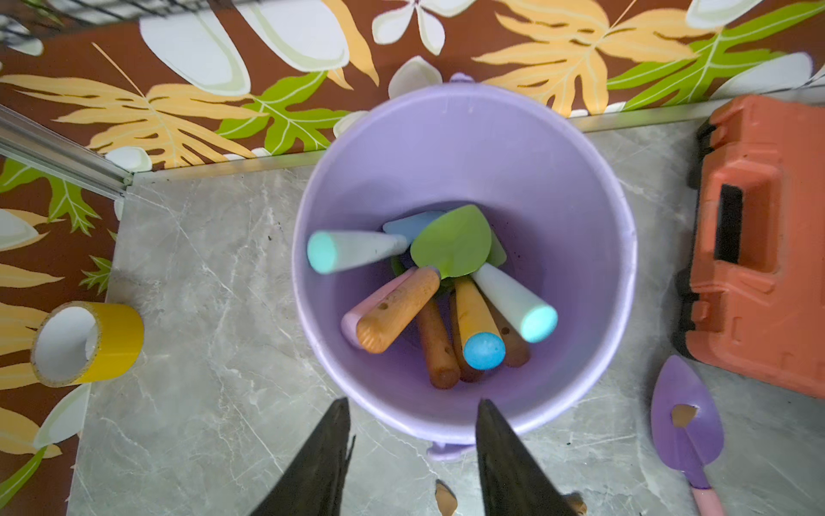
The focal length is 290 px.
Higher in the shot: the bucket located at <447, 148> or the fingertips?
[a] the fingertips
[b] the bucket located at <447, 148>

b

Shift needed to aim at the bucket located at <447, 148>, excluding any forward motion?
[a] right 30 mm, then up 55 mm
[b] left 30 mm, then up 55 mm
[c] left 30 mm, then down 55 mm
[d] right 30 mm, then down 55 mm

a

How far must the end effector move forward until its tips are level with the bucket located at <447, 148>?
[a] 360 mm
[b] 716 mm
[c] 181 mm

c

